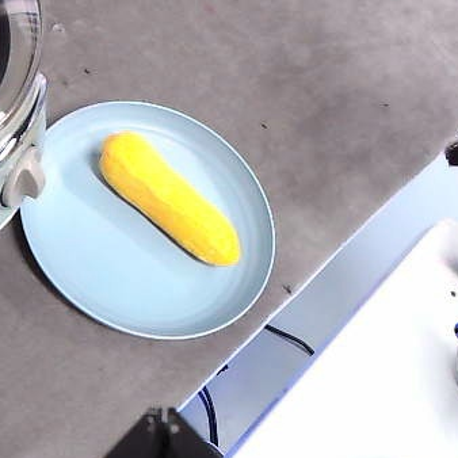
| max dimension of the yellow corn | 5.1 in |
| the yellow corn est. width | 1.5 in |
| the yellow corn depth | 17.7 in |
